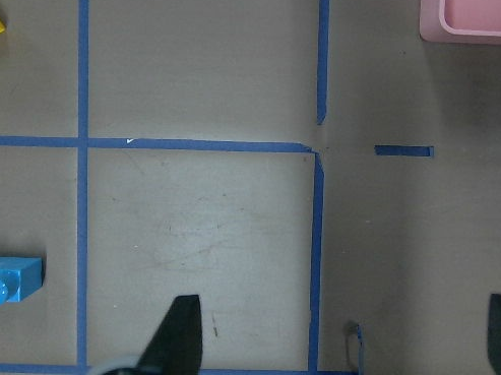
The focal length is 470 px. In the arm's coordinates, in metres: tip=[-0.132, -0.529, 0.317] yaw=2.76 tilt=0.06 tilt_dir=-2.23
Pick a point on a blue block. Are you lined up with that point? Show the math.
Blue block: pixel (11, 278)
Spot straight below the gripper: (319, 173)
Gap right in the picture ≈ -0.292 m
Gap up in the picture ≈ -0.091 m
Picture right, in the arm's axes = (cos(yaw), sin(yaw)) = (cos(2.76), sin(2.76)) = (-0.928, 0.372)
Picture up, in the arm's axes = (-sin(yaw), cos(yaw)) = (-0.372, -0.928)
Move = gap right × picture right + gap up × picture up = -0.292 × (-0.928, 0.372) + (-0.091) × (-0.372, -0.928) = (0.305, -0.024) m
Target = tip + move = (-0.132, -0.529) + (0.305, -0.024) = (0.173, -0.553) m
Length of the move = √(0.305² + (-0.024)²) = 0.306 m
Lined up (within 0.02 m)? 0.306 ≥ 0.02, so no
